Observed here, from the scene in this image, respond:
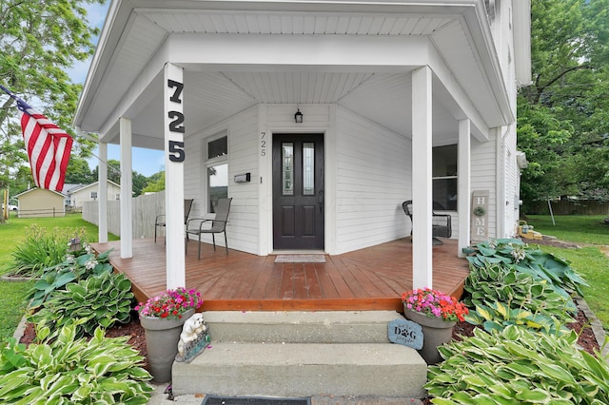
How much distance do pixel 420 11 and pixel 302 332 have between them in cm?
270

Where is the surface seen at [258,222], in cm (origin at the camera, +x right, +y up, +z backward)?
(-72, -32, -403)

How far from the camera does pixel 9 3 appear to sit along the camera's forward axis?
9.24m

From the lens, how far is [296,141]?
414 cm

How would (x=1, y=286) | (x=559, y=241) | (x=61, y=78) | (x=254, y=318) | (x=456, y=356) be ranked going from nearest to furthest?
(x=456, y=356)
(x=254, y=318)
(x=1, y=286)
(x=559, y=241)
(x=61, y=78)

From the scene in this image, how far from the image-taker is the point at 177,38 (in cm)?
223

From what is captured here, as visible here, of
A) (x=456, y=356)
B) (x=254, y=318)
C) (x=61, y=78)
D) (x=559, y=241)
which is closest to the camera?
(x=456, y=356)

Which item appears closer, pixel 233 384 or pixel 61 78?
pixel 233 384

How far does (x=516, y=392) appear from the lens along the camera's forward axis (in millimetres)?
1346

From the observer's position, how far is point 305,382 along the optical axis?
1773 millimetres

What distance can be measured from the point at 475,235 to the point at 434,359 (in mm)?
3459

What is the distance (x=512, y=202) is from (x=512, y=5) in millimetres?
6046

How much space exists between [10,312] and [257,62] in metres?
3.95

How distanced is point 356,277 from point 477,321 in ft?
3.71

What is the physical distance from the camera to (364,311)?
2203 mm

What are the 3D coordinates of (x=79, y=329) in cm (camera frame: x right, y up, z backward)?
(-205, -116, -236)

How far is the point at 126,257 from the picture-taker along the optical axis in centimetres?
384

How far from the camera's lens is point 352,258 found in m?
3.85

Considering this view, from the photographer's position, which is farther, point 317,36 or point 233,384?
point 317,36

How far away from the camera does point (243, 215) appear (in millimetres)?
4328

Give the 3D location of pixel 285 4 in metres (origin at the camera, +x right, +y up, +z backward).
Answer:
(-0.14, 1.50, -1.96)

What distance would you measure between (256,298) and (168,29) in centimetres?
241

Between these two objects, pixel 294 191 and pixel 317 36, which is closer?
pixel 317 36
